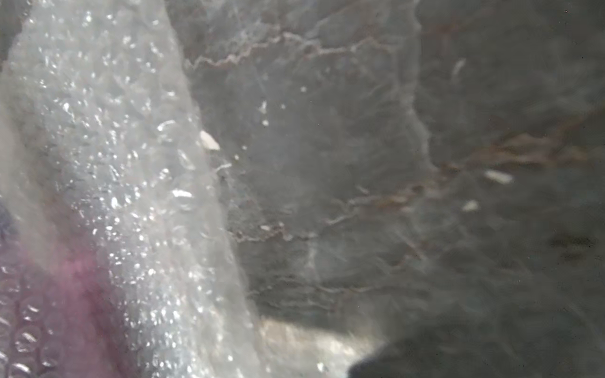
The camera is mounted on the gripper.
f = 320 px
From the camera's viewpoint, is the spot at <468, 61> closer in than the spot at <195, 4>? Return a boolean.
True
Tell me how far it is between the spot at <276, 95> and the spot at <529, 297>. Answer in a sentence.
In the real scene, the spot at <276, 95> and the spot at <529, 297> are separated by 0.07 m, point to point.
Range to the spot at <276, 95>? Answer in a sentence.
The spot at <276, 95> appears at a camera distance of 0.09 m.
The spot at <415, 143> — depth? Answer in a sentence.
The spot at <415, 143> is at a depth of 0.08 m.
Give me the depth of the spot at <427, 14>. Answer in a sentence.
By my estimate, the spot at <427, 14> is 0.07 m from the camera.
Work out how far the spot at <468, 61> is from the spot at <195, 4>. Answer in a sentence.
The spot at <195, 4> lies at a distance from the spot at <468, 61> of about 0.07 m.
